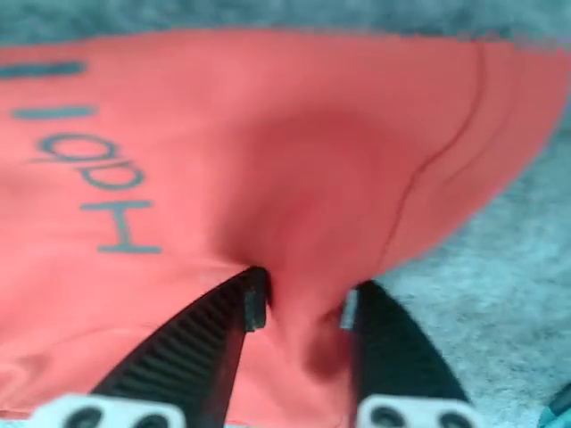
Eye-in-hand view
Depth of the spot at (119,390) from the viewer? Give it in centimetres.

That's 7.9 cm.

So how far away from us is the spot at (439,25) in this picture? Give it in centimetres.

9.1 cm or so.

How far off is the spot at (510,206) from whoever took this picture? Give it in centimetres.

Approximately 11.9 cm.

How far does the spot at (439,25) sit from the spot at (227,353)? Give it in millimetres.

Roughly 91 mm in a straight line.

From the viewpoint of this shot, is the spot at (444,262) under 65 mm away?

nope

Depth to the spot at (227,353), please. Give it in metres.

I'd estimate 0.097 m.

